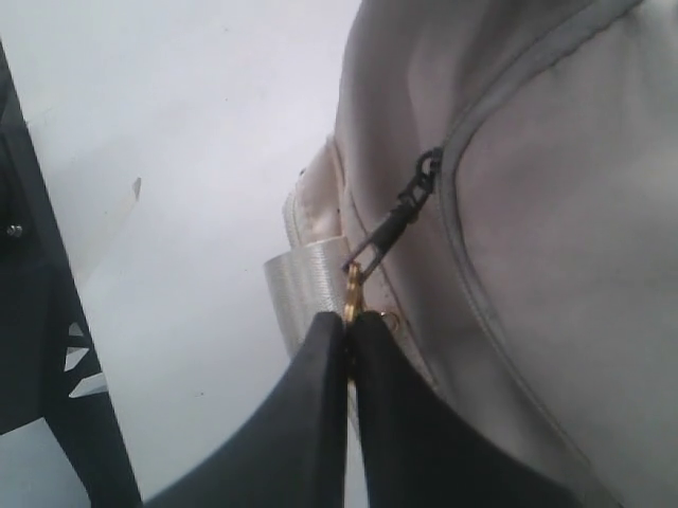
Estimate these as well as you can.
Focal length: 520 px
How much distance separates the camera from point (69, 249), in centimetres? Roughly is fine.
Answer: 36
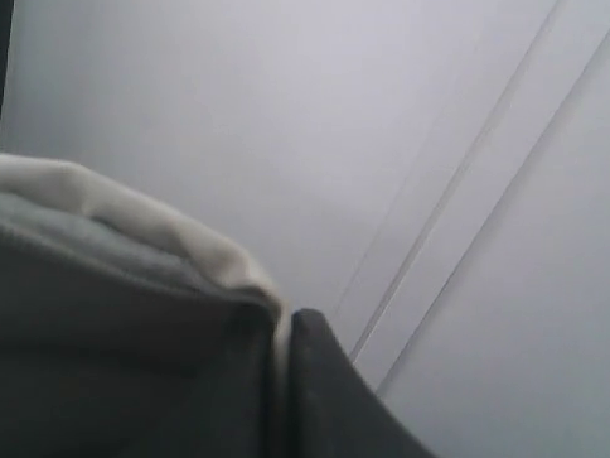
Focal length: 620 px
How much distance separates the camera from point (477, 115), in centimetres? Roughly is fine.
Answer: 74
